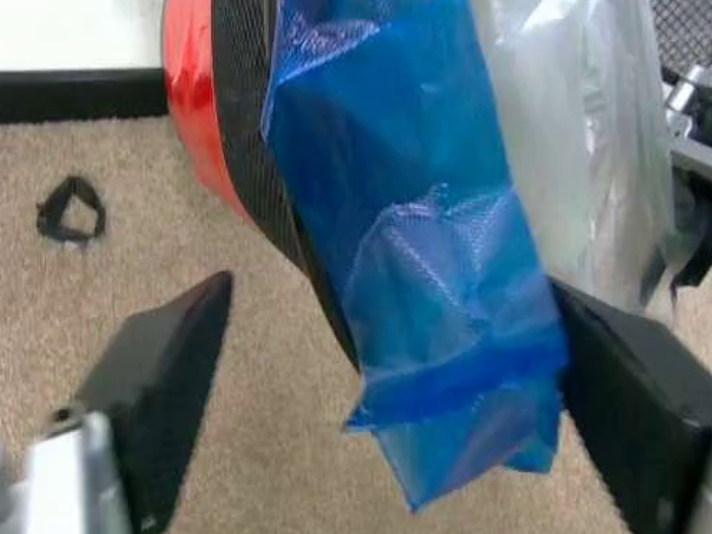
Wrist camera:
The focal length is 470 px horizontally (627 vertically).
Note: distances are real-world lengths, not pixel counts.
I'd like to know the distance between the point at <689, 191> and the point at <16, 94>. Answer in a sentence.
That's roughly 57.2 cm.
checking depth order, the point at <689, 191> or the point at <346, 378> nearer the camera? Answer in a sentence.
It looks like the point at <689, 191> is nearer.
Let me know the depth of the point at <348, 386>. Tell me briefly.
Somewhere near 49.3 cm.
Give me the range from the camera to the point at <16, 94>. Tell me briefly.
Depth: 47.2 cm.
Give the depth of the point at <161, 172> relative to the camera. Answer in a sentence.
It's about 52.6 cm away.
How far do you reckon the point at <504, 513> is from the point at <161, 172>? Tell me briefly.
Close to 46.8 cm.
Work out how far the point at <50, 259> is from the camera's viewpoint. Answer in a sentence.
The depth is 45.0 cm.
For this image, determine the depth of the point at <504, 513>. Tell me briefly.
Roughly 48.6 cm.
